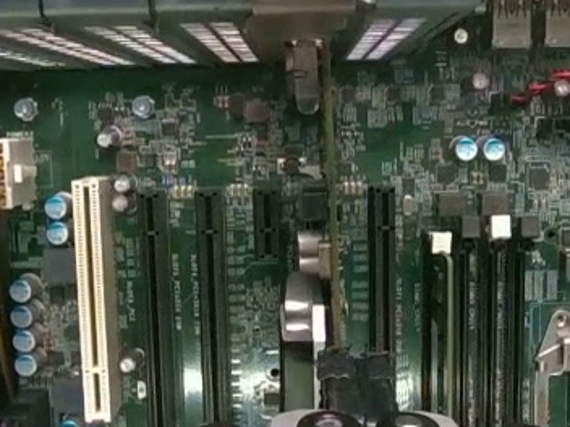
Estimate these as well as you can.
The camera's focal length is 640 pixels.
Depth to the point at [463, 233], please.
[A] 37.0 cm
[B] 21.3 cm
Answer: B
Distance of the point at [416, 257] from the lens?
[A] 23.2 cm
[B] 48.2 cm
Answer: A
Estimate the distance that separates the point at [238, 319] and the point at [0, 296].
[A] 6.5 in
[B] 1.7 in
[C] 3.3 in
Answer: C
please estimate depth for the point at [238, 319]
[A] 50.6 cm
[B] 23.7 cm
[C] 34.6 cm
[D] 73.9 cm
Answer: B
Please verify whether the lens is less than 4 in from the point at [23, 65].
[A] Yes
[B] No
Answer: B
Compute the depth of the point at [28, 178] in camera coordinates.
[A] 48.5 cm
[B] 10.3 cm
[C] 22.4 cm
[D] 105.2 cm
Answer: C
